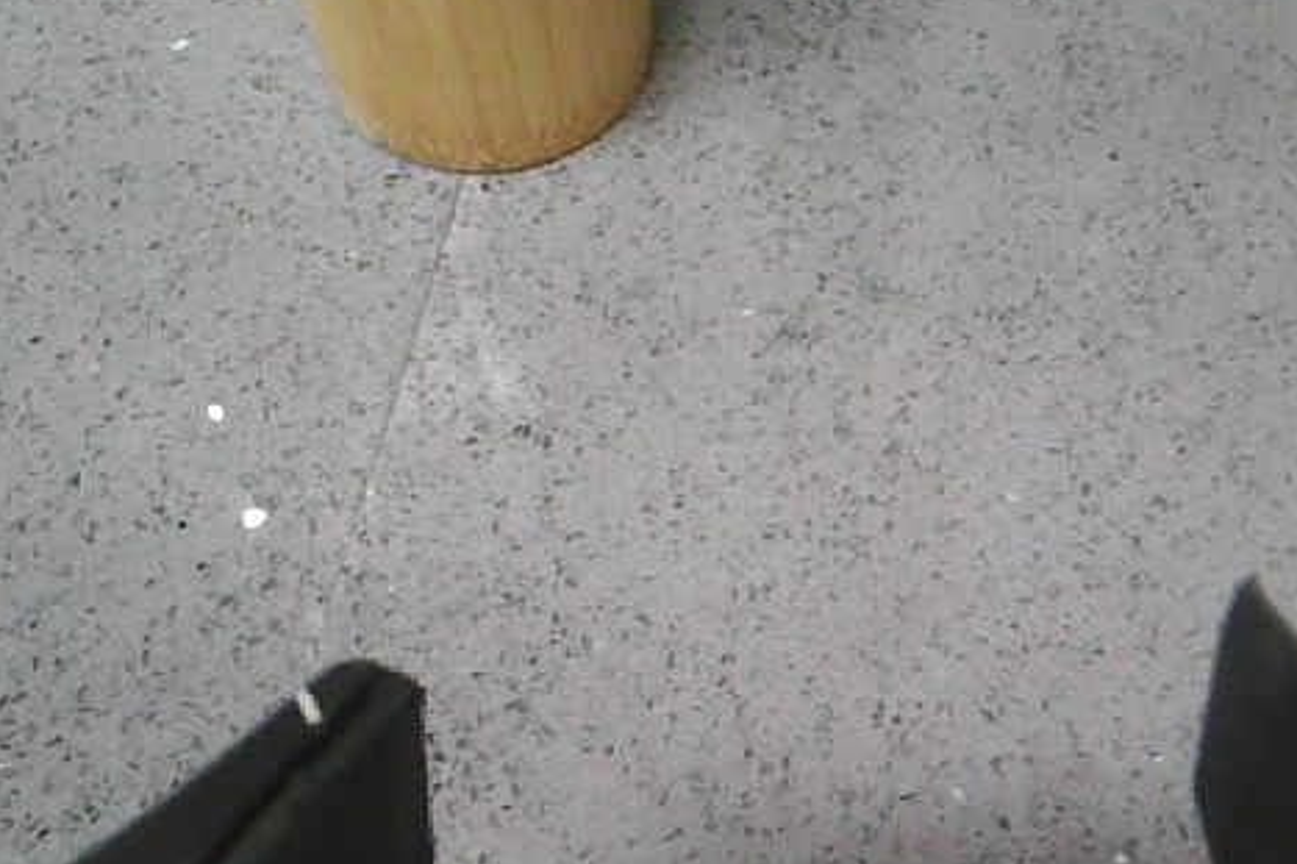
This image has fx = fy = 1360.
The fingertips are 147mm off the countertop.
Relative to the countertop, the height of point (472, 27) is 49mm.
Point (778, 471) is 0mm above the countertop.
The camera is 264mm above the countertop.
